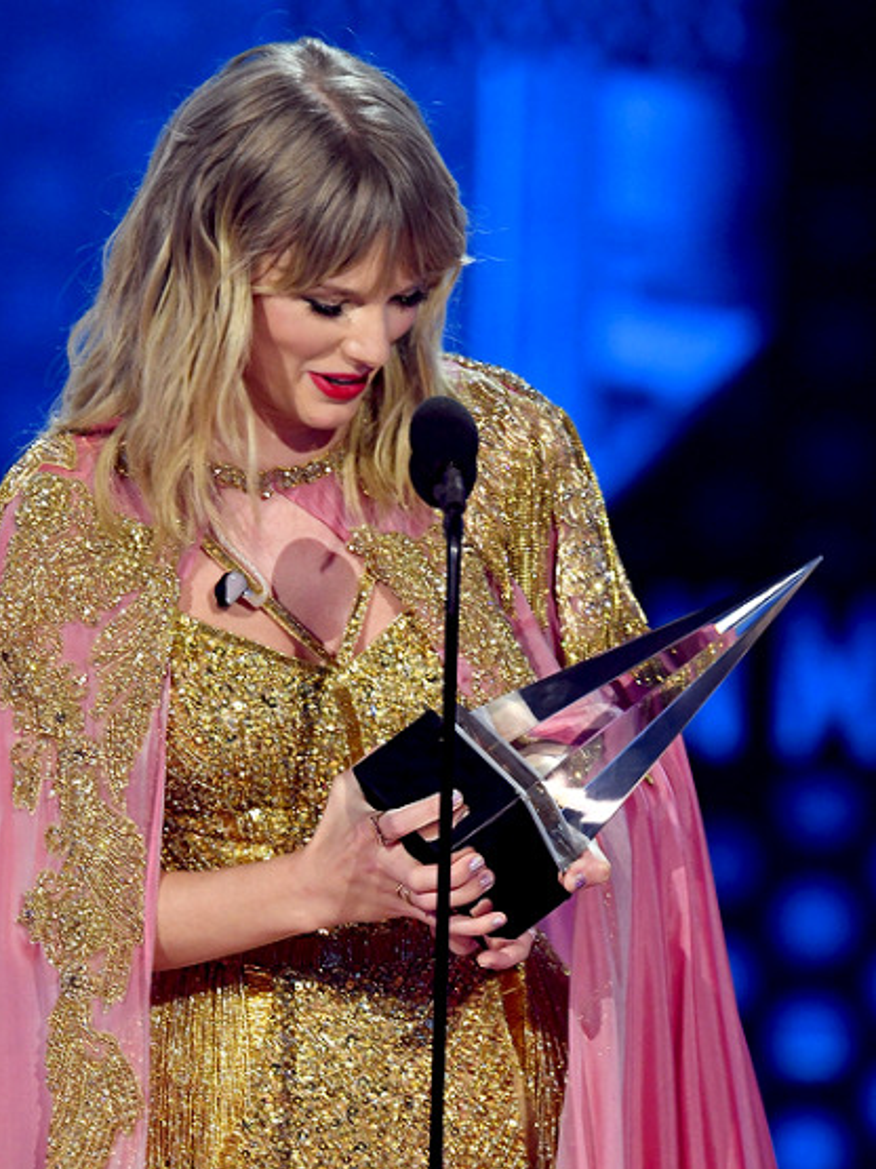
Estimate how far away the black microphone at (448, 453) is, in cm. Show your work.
Opposite edges: (444, 396), (444, 511)
Physical size across the line of sight ≈ 6.9 cm
Size in pixels = 511 - 396 = 115 px
Focal length ≈ 18180 px
Depth = focal length × physical size / size in pixels = 18180 × 6.9 / 115 = 1090.8 cm
